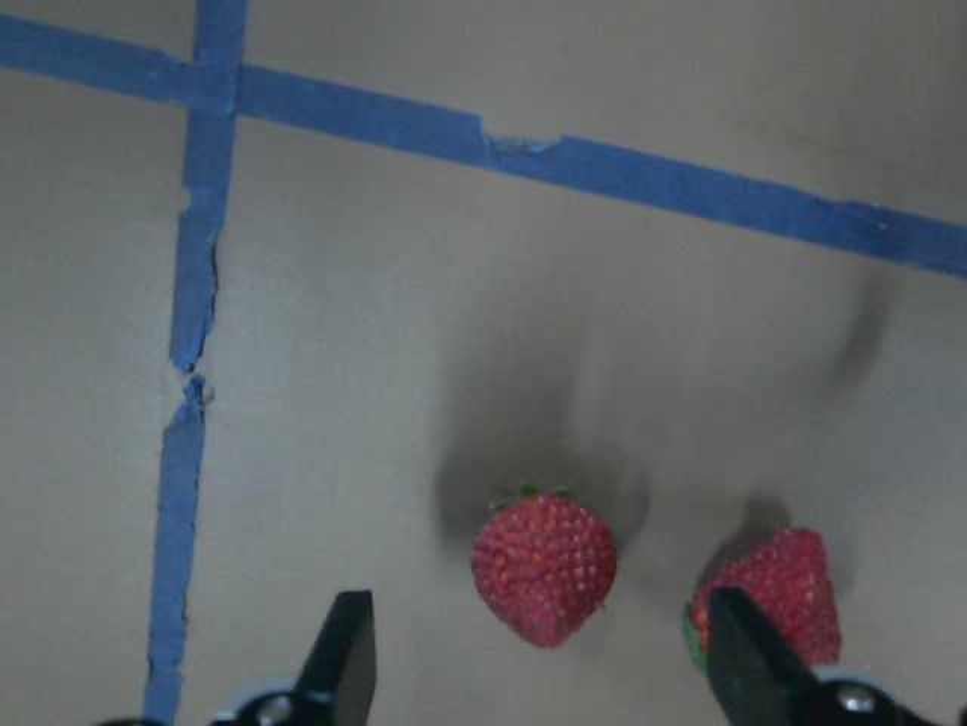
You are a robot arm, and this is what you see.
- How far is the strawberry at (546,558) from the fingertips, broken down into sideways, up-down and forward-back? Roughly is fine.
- 0 centimeters to the right, 2 centimeters up and 2 centimeters back, gripper frame.
